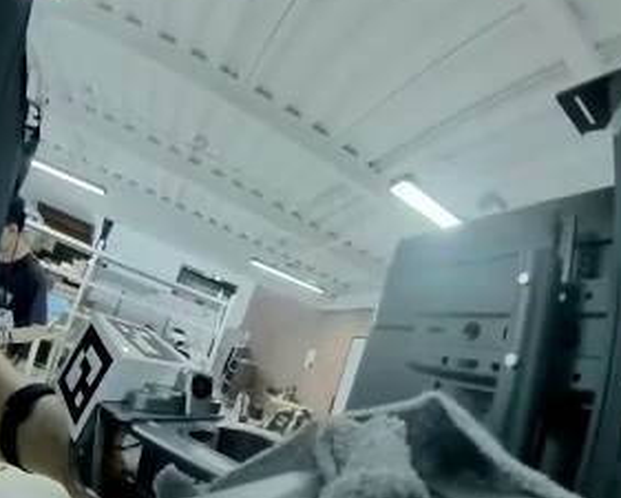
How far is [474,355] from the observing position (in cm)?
37.8

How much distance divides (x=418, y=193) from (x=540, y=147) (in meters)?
0.82

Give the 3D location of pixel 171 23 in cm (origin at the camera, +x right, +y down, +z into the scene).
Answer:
(-92.4, -145.9, 199.0)

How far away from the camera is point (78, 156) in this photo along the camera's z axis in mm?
4396

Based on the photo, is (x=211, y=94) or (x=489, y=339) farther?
(x=211, y=94)

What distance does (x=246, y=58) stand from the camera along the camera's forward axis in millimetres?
2102

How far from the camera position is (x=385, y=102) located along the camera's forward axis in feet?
6.66

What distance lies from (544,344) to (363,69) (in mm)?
1962

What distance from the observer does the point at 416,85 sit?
1806 millimetres

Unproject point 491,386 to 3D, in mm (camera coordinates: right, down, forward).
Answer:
(220, 165, 346)

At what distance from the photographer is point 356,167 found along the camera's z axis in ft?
8.62

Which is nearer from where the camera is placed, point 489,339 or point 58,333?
point 489,339

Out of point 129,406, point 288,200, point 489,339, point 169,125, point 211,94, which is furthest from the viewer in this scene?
point 288,200

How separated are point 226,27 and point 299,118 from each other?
797mm

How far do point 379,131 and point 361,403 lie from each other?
6.621 ft

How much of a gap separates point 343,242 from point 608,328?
400.8 cm

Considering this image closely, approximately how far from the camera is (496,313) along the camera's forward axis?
38.2cm

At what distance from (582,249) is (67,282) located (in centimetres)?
538.5

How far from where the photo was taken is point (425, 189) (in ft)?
6.47

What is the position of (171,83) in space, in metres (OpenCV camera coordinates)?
(-1.115, -1.317, 2.556)

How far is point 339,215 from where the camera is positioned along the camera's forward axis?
3.62 metres

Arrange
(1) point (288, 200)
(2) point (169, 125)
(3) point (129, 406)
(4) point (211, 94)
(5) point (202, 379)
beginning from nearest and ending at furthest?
(3) point (129, 406)
(5) point (202, 379)
(4) point (211, 94)
(2) point (169, 125)
(1) point (288, 200)

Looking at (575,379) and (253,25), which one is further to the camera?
(253,25)
